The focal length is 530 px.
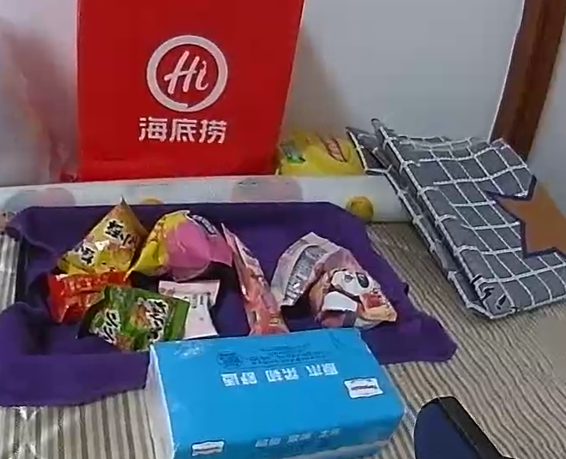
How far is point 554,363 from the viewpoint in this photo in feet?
1.610

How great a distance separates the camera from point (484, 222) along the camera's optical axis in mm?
640

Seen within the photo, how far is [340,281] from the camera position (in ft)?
1.373

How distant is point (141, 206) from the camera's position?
1.694ft

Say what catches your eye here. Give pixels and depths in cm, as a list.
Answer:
- blue tissue pack [267,404]: 30.7 cm
- snacks [181,288]: 44.6 cm
- purple cloth [43,366]: 31.9 cm
- red paper bag [186,67]: 52.4 cm

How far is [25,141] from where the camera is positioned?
49.5cm

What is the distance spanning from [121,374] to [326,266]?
0.212m

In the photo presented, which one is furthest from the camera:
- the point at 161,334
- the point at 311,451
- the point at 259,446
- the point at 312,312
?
the point at 312,312

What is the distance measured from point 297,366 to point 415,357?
0.527ft

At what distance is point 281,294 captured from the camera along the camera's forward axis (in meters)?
0.452

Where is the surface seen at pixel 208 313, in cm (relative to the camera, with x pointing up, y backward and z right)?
(-6.8, -42.0, -5.9)

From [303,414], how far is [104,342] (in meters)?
0.176

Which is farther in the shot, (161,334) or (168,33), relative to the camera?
(168,33)

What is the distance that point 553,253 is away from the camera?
63.0 cm

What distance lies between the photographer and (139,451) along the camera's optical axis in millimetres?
320

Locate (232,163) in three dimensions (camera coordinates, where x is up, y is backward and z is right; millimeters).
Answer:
(75, -600, -56)

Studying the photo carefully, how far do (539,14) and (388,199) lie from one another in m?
0.445

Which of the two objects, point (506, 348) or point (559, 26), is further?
point (559, 26)
